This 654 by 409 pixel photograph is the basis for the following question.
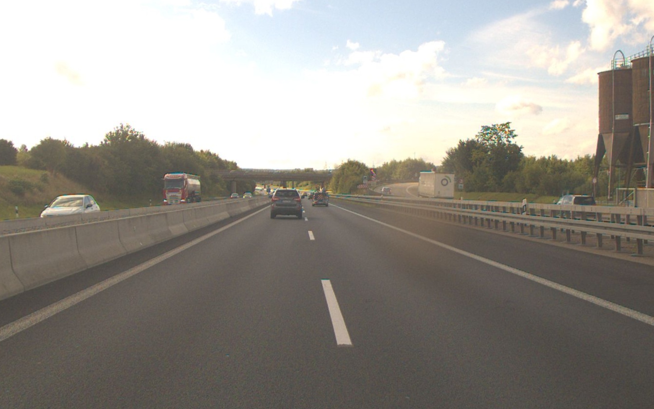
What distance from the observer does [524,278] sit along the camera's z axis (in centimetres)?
1436

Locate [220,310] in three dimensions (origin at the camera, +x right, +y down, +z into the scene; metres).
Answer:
(-1.36, 1.30, 10.12)

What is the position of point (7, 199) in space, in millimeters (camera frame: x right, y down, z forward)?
(-26573, -414, 65324)

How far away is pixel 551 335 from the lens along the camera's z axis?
864 centimetres

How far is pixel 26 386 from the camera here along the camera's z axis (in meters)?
6.15

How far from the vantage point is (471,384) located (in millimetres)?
6335

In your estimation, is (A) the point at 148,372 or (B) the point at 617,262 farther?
(B) the point at 617,262

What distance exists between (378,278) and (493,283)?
6.74ft

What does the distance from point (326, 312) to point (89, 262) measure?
22.3 ft

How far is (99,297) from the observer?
1129 cm

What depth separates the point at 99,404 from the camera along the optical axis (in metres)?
5.71

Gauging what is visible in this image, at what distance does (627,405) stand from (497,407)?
3.12 ft

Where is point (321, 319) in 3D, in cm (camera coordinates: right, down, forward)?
(-6, 133, 956)

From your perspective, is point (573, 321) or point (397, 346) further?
point (573, 321)

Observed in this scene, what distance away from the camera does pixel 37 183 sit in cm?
7588

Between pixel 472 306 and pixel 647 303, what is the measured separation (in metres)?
2.54

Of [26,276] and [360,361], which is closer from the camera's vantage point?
[360,361]

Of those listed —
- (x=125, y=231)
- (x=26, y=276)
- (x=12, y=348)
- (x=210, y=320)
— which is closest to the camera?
(x=12, y=348)

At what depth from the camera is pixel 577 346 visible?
7996mm

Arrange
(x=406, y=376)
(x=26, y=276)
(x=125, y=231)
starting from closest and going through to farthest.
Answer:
(x=406, y=376) < (x=26, y=276) < (x=125, y=231)

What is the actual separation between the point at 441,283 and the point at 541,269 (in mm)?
3402

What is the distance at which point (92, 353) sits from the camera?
746 cm

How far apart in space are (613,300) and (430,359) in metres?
5.08
